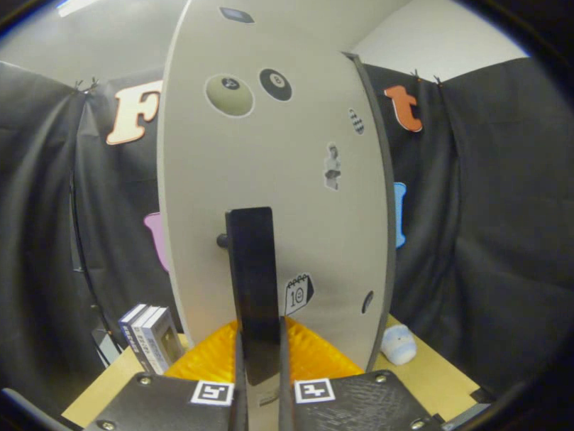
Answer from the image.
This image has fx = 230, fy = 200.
How far into the scene is point (389, 88), counting from the camera (centimeters)? Leave out the unit. 85.8
How far into the scene is point (424, 116), counting from the camera (centimeters)? Leave out the unit. 89.4
How far into the scene is point (96, 322), counting from the camera (centimeters)? Leave out the unit. 66.4
How far into the scene is point (101, 177), counting from the camera (centimeters)? Leave out the unit. 69.1
How far into the scene is point (155, 74), counting from the camera (centimeters)? Leave out the unit. 69.7
